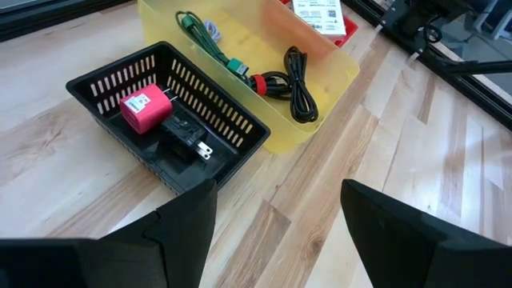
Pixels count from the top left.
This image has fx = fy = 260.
### How far am I from the black basket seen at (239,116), measured at the fingertips?
Measured at the fingertips, my distance to the black basket is 7.0 inches.

### For the yellow tray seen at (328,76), what's the left/right correction for the gripper?
Seen from the wrist camera, the yellow tray is offset from the fingertips by 3.9 inches right.

### how far left or right do the fingers have to go to be in line with the black plug
The lateral shift required before the jaws line up with the black plug is 3.2 inches left.

### left or right to line up w/ the pink-red block?
Aligning the TCP with the pink-red block requires a shift to the left.

### What left-right shift would put the TCP in line with the white labelled packet?
The sideways correction needed to align the end effector with the white labelled packet is 3.6 inches right.

### What's the approach-axis offset to the yellow tray from the fingertips?
Moving straight along its axis, the tool tip reaches the level of the yellow tray after 12.8 inches.

### Determine, in the wrist camera frame, whether the TCP must shift up or down to point straight at the white labelled packet.
Judging by the wrist camera, the tool tip reaches alignment with the white labelled packet by moving up.

